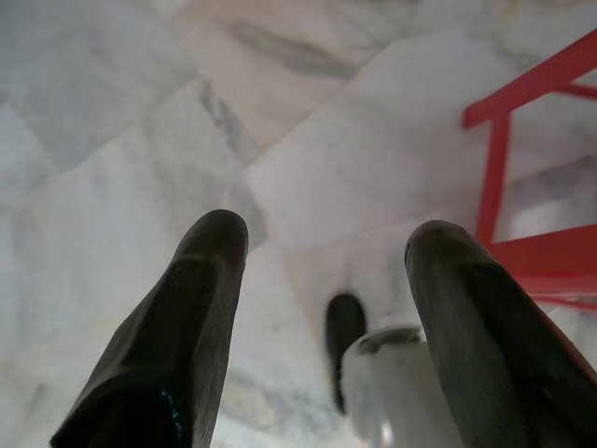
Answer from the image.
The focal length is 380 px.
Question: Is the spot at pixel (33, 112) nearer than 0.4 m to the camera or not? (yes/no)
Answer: no

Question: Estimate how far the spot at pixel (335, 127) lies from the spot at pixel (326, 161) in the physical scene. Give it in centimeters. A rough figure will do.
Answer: 6 cm

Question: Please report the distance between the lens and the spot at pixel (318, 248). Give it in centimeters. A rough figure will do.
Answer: 66 cm

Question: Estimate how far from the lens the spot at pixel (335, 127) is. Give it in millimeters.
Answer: 677 mm

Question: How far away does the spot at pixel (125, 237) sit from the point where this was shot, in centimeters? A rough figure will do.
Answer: 67 cm

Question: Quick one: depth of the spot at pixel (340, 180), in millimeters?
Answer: 666 mm

